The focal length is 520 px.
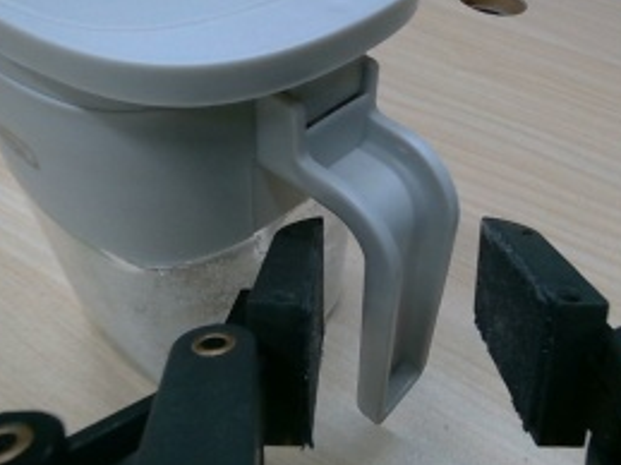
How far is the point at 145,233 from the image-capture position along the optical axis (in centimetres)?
10.6

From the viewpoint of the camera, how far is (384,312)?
0.09 metres

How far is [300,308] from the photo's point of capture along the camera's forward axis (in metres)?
0.07

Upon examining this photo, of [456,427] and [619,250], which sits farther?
[619,250]

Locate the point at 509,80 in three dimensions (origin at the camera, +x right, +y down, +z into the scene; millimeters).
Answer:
(112, -86, 284)

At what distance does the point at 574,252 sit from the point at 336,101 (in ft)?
0.51

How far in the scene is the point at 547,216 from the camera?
0.694 feet

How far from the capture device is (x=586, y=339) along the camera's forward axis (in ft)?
0.23

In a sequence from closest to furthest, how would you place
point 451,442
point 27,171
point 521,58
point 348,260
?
point 27,171, point 451,442, point 348,260, point 521,58

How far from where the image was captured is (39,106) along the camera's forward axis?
8.8 centimetres

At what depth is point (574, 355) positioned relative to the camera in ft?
0.23

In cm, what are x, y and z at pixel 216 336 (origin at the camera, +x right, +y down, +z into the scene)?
(-1.2, 1.4, 7.2)

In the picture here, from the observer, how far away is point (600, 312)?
0.07 metres

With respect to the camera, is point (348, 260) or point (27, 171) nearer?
point (27, 171)

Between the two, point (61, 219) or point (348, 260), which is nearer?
point (61, 219)

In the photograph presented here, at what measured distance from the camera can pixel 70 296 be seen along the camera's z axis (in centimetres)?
18.1

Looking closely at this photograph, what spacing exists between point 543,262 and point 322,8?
0.173 ft

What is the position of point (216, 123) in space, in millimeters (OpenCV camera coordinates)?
(-14, -16, 78)

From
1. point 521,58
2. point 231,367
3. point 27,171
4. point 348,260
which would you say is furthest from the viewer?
point 521,58

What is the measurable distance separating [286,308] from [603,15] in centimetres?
38.3

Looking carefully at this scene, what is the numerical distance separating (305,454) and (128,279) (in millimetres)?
70

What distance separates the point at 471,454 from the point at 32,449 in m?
0.12

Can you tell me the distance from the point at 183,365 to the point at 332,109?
0.04 m
